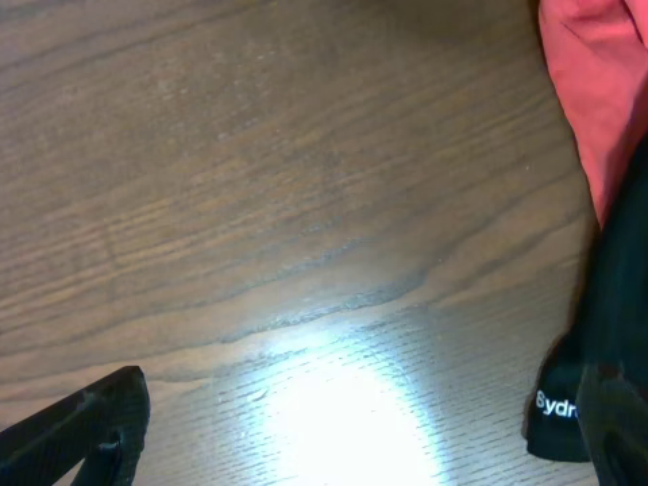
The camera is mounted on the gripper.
**Question:** Do you need to move left to be aligned with the red-orange cloth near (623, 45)?
**Answer:** No.

**Question:** left or right of the jaws: the white logo
**Answer:** Right.

**Question:** Find how much the white logo is above or below the end effector axis, per the wrist camera.
**Answer:** Down by 4.8 inches.

**Question:** What vertical jog, in the gripper's own frame, puts the fingertips in line with the red-orange cloth?
**Answer:** Up by 2.8 inches.

**Question:** I need the approach-axis distance from the fingertips to the white logo.
**Answer:** 4.7 inches.

